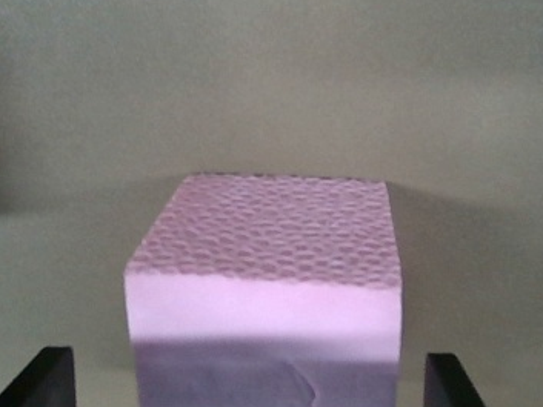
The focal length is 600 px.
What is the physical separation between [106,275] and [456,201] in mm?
115

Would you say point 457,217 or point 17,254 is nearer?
point 457,217

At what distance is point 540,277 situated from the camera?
0.182m

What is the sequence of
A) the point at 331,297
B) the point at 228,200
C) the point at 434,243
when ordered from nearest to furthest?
the point at 331,297
the point at 228,200
the point at 434,243

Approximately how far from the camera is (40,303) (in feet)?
0.685

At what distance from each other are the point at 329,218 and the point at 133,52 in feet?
0.246

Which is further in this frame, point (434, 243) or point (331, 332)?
point (434, 243)

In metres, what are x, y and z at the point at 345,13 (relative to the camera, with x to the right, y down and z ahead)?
(0.020, -0.052, 0.159)

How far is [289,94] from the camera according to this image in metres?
0.170

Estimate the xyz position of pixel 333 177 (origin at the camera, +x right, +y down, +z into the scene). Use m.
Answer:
(0.018, -0.008, 0.178)

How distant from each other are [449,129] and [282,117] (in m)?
0.048

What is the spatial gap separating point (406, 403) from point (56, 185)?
0.449 feet

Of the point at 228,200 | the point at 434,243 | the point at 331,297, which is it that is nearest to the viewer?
the point at 331,297

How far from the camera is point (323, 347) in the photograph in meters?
0.127

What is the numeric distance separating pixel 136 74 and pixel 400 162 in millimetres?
82

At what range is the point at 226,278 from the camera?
12.3 centimetres

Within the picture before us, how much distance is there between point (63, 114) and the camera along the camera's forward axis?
0.593 ft

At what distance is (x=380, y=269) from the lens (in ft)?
0.422

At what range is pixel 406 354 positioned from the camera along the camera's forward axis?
0.652 ft

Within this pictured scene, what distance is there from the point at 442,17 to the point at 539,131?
0.043 metres

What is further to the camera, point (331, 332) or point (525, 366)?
point (525, 366)

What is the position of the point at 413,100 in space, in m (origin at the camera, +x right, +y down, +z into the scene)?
(0.040, -0.029, 0.166)

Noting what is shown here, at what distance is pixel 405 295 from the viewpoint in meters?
0.190
